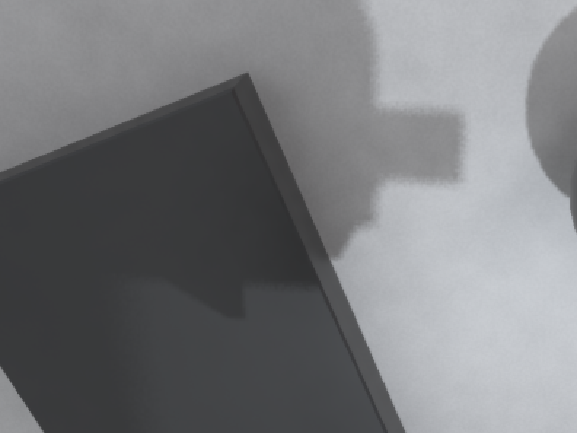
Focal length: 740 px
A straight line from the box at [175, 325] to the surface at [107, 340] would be 21mm long.
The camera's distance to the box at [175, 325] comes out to 212mm.
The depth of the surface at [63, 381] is 224mm.
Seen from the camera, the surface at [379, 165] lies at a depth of 211mm.
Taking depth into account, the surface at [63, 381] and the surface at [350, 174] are 105mm apart.
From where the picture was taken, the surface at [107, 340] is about 217mm away.
